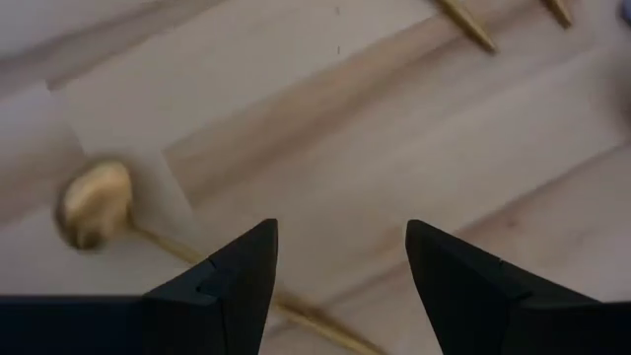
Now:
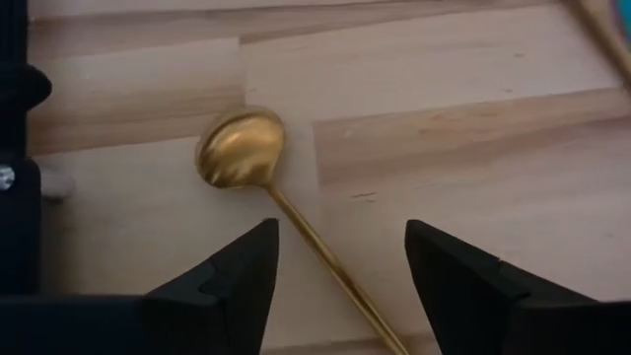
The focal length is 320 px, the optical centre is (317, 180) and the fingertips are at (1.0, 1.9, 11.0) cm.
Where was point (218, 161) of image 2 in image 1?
[77, 222]
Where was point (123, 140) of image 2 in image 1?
out of view
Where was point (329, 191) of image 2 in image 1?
[202, 210]
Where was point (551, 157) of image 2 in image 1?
[397, 101]
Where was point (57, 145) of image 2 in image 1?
out of view
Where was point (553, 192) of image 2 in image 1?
[406, 134]
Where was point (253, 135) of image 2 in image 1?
[106, 183]
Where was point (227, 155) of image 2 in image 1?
[84, 213]
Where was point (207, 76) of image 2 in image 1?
[31, 136]
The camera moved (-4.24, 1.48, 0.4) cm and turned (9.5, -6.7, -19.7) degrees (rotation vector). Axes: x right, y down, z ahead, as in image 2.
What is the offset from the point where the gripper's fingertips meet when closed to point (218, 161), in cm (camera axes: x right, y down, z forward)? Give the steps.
Match in image 1: (77, 222)
Lens distortion: small
Corrected for the turn = (77, 222) rotated by (-9.5, 6.7, 19.7) degrees = (119, 198)
Parallax in x = 119 - 218 = -99 px
Pixels from centre = 119 - 317 = -198 px
Depth = (focal length × move right - pixels from centre × move ahead) / parallax = (320 × (-4.24) - (-198) × 0.4) / (-99) = (-1356.8 - (-79.2)) / (-99) = -1277.6 / (-99) = 12.9 cm
Right of the camera = (x - centre x) × depth / focal length = (218 - 317) × 12.9 / 320 = -4.0 cm
Down from the camera = (y - centre y) × depth / focal length = (161 - 180) × 12.9 / 320 = -0.8 cm
Offset = (right, down, depth) - fingertips = (-4.0, -0.8, 12.9) - (1.0, 1.9, 11.0) = (-5.0, -2.7, 1.9) cm
If I closed now, would that point be between the fingertips? no
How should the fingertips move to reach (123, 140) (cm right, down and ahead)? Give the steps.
Match in image 1: out of view, so can't triangulate
Estimated depth ≈ 13.0 cm
Right of the camera = (x - centre x) × depth / focal length = (123 - 317) × 13.0 / 320 = -7.9 cm
Down from the camera = (y - centre y) × depth / focal length = (140 - 180) × 13.0 / 320 = -1.6 cm
Offset = (right, down, depth) - fingertips = (-7.9, -1.6, 13.0) - (1.0, 1.9, 11.0) = (-8.9, -3.5, 2.0) cm
If I closed now, would that point be between the fingertips? no
